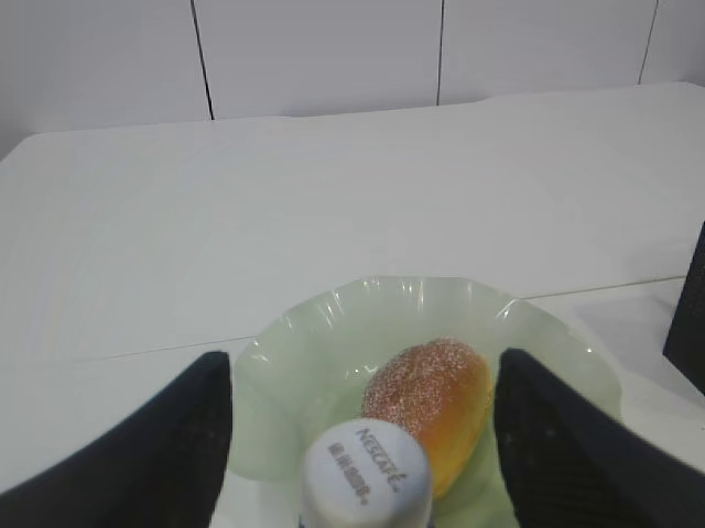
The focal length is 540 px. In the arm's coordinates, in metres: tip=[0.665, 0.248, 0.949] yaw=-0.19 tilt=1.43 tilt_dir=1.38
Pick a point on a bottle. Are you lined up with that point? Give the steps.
Bottle: pixel (366, 472)
Spot straight below the gripper: (361, 461)
Offset right in the image: about 0.002 m
Offset up in the image: about -0.003 m
Image right, in the arm's axes = (cos(yaw), sin(yaw)) = (cos(-0.19), sin(-0.19)) = (0.982, -0.189)
Image up, in the arm's axes = (-sin(yaw), cos(yaw)) = (0.189, 0.982)
Move = offset right * image right + offset up * image up = 0.002 * (0.982, -0.189) + (-0.003) * (0.189, 0.982) = (0.001, -0.003) m
New position = tip + move = (0.665, 0.248) + (0.001, -0.003) = (0.666, 0.245) m
Length of the move = sqrt(0.001^2 + (-0.003)^2) = 0.003 m
Lined up (within 0.02 m)? 0.003 < 0.02, so yes
